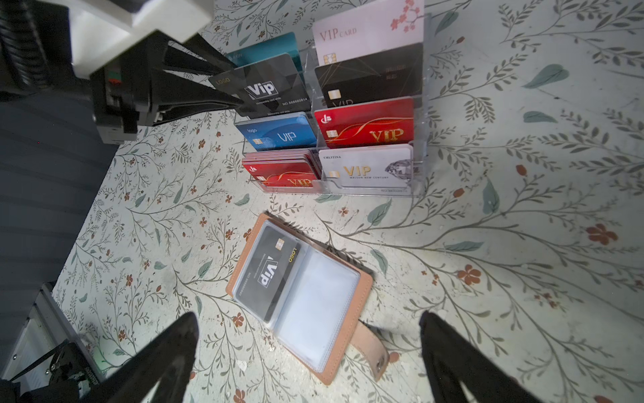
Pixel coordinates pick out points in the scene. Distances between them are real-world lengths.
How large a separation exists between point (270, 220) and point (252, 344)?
0.135m

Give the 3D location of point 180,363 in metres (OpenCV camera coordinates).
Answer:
(-0.047, 0.057, 0.083)

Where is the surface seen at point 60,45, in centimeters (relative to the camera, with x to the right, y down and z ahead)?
(-13.8, -7.8, 12.5)

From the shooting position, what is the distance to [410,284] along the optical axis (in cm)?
20.9

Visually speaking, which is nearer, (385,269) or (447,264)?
(447,264)

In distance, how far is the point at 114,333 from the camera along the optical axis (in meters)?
0.367

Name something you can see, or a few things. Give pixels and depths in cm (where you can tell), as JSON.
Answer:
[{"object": "clear rack", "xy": [376, 190]}, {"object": "pocketed card", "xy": [270, 272], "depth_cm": 26.0}, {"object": "card holder", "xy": [314, 306], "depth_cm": 23.4}]

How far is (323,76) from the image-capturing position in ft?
0.657

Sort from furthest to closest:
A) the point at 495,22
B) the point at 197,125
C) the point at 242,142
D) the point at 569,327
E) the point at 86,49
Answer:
the point at 197,125 → the point at 242,142 → the point at 495,22 → the point at 569,327 → the point at 86,49

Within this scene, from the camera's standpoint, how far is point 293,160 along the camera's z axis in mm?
237

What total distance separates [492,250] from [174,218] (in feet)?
1.388

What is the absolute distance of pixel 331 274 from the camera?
23.3cm

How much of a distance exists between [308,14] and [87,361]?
0.648 metres

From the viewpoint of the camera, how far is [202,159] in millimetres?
386

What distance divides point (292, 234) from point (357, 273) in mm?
87

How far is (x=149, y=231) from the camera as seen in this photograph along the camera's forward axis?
0.397 metres

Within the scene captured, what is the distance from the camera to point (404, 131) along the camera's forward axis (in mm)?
201

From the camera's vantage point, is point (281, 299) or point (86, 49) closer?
point (86, 49)
